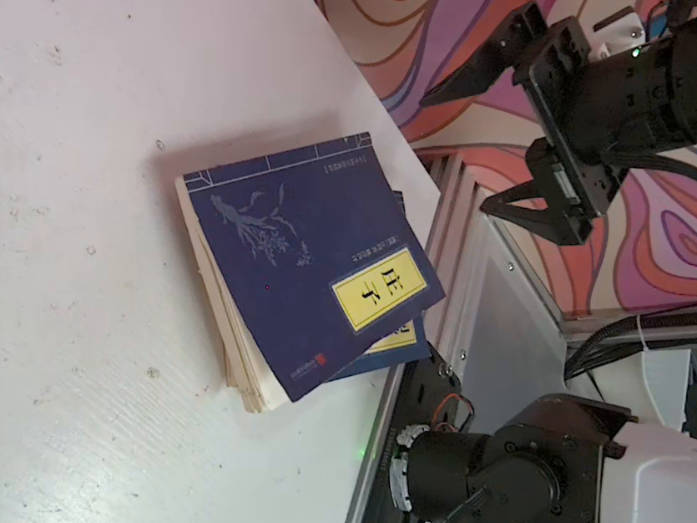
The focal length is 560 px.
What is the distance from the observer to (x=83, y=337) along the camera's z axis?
26.1cm

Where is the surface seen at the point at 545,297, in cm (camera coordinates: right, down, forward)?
(22.5, 4.1, 72.7)

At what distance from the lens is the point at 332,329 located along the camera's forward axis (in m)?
0.34

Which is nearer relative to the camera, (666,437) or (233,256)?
(233,256)

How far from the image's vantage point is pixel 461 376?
537 mm

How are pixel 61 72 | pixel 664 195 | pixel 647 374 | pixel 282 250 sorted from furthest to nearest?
pixel 647 374 → pixel 664 195 → pixel 282 250 → pixel 61 72

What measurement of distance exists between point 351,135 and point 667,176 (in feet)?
1.03

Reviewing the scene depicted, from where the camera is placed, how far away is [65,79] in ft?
0.90

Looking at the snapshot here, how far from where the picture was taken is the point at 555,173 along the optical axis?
1.262ft

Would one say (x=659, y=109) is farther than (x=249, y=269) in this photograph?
Yes

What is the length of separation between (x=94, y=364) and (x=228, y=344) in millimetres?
76

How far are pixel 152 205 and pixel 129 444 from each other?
12.3 cm

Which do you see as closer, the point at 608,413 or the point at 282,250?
the point at 282,250

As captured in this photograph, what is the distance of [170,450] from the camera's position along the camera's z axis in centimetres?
29.2

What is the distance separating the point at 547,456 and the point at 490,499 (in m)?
0.04

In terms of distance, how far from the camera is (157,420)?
0.29 meters

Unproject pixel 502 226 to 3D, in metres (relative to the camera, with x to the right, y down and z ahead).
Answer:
(0.164, -0.036, 0.670)

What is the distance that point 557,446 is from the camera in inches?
13.98

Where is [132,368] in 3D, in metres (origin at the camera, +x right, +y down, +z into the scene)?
(-0.115, 0.053, 0.280)

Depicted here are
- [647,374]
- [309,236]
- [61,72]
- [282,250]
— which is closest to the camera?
[61,72]

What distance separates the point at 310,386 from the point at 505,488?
0.457 feet

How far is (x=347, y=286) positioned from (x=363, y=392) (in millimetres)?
100

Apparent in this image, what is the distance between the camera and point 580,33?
15.17 inches
